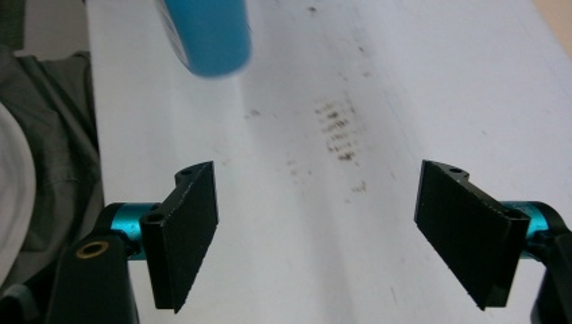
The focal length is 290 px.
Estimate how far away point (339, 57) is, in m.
0.32
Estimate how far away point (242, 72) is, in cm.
31.9
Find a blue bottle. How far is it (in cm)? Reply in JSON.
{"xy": [207, 29], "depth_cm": 11.3}
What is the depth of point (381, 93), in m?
0.31
